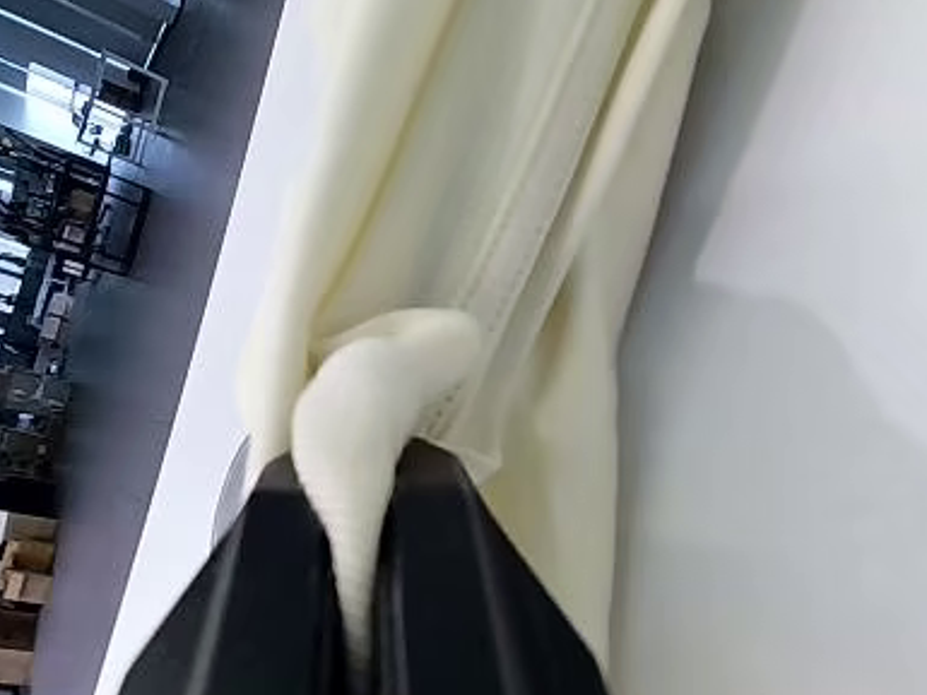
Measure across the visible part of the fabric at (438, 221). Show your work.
Real size ≈ 5.3 cm
Edge pixels: (289, 196), (642, 257)
Apparent size = √((642 − 289)² + (257 − 196)²) = 358 px
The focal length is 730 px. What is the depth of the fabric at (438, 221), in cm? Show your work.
Distance from the camera = focal length × real size / apparent size = 730 × 5.3 / 358 = 10.8 cm
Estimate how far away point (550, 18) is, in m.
0.105
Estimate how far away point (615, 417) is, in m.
0.110
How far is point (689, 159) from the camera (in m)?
0.107
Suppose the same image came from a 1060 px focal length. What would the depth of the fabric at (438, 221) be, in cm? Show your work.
Distance from the camera = focal length × real size / apparent size = 1060 × 5.3 / 358 = 15.7 cm
